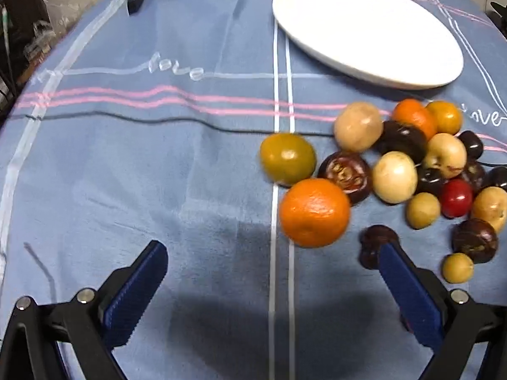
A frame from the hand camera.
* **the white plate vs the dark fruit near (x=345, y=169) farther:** the white plate
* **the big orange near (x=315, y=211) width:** 2 in
